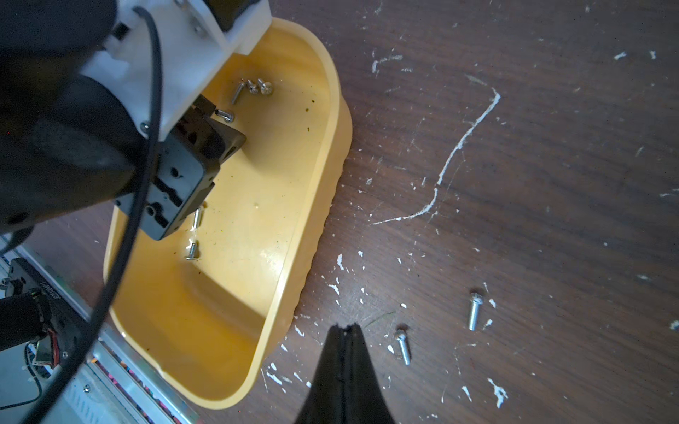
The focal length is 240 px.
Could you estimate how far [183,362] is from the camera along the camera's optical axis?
0.187 meters

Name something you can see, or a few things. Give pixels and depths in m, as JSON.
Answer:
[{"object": "table", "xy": [515, 147], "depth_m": 0.157}]

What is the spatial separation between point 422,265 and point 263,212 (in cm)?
14.3

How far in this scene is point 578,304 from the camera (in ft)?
0.488

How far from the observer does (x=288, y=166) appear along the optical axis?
21.1cm

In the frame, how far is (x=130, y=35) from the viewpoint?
0.097 m

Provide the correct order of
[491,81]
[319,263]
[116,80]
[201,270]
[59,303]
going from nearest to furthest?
[116,80], [491,81], [319,263], [201,270], [59,303]

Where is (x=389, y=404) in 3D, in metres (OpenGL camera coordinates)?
(0.040, -0.146, -0.189)

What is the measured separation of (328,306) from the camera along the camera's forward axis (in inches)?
8.03

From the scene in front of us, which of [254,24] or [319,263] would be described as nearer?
[254,24]

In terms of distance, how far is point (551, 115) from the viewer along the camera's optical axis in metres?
0.151

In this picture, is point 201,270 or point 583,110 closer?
point 583,110

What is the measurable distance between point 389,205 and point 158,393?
33.8 centimetres

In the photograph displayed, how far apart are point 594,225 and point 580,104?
7.0 centimetres

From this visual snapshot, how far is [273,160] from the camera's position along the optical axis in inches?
8.48

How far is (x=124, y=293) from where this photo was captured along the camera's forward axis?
199 mm

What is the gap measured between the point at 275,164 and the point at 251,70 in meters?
0.080

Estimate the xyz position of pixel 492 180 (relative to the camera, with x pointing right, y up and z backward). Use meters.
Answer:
(0.104, 0.017, -0.162)
